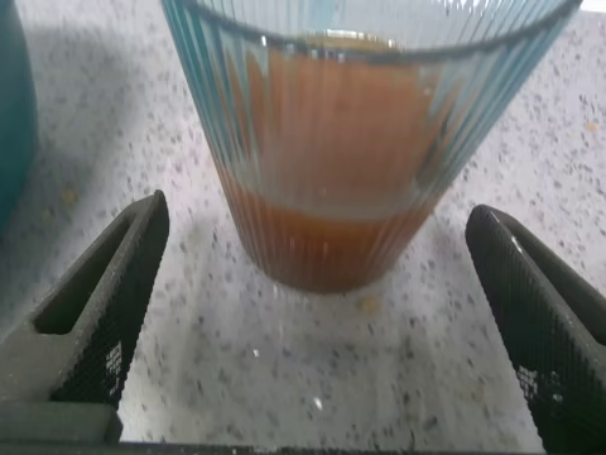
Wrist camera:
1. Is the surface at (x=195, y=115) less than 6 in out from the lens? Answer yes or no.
No
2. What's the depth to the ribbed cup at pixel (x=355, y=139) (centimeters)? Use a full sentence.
The distance between the lens and the ribbed cup at pixel (x=355, y=139) is 7.3 cm.
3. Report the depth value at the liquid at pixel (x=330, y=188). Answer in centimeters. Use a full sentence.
The depth of the liquid at pixel (x=330, y=188) is 8.7 cm.
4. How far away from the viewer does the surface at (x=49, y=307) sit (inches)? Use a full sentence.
From the lens, the surface at (x=49, y=307) is about 3.1 in away.
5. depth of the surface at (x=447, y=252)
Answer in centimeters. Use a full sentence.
The surface at (x=447, y=252) appears at a camera distance of 16.3 cm.
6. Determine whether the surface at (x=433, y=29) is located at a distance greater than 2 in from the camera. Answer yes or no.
Yes
